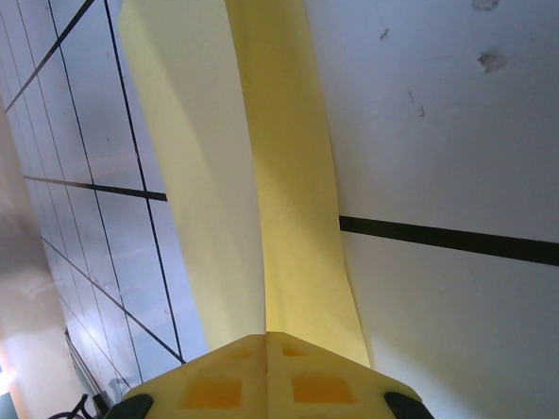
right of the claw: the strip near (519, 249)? Yes.
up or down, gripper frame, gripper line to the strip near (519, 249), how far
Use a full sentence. Aligning the fingers with the strip near (519, 249), as seen in the wrist camera, takes a vertical move of 38 mm up.
